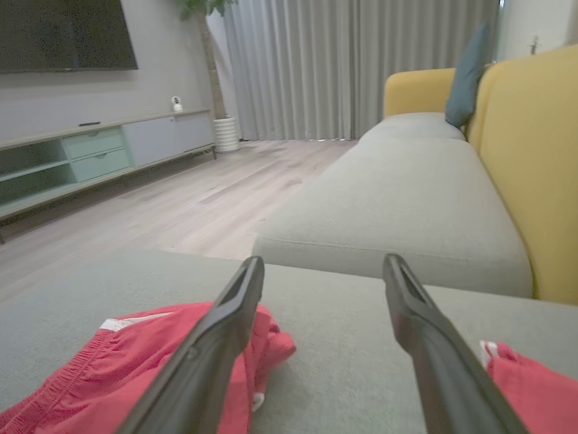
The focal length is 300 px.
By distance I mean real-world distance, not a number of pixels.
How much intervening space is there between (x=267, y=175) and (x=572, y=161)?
217.9cm

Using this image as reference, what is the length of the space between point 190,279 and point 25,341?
0.202 metres

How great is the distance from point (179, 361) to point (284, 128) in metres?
4.124

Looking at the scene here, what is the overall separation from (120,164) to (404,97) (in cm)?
232.8

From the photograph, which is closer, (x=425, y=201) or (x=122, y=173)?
(x=425, y=201)

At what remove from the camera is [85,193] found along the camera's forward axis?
2540 millimetres

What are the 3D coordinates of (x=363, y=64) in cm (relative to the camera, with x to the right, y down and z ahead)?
(83.8, -169.4, 335.6)

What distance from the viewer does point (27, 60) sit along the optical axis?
2.008m

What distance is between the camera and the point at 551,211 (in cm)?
45.2

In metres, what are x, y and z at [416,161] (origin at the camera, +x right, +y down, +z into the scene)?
(0.429, -0.187, 0.974)

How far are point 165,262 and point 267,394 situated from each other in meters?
0.353

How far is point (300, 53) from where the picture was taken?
11.774 ft

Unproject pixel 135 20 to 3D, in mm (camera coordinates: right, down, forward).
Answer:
(-1294, -1662, 2738)

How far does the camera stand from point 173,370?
65mm

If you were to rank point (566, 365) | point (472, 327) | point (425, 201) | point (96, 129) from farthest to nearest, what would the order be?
point (96, 129) → point (425, 201) → point (472, 327) → point (566, 365)

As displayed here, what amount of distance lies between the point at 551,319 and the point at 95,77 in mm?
3049

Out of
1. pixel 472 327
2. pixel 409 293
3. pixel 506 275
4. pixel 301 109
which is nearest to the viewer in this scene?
pixel 409 293

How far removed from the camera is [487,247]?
49.6cm

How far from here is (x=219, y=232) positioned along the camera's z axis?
1520 mm

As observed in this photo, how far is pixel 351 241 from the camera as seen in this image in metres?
0.577

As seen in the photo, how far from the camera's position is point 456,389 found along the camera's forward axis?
56mm

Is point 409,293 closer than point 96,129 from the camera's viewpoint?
Yes
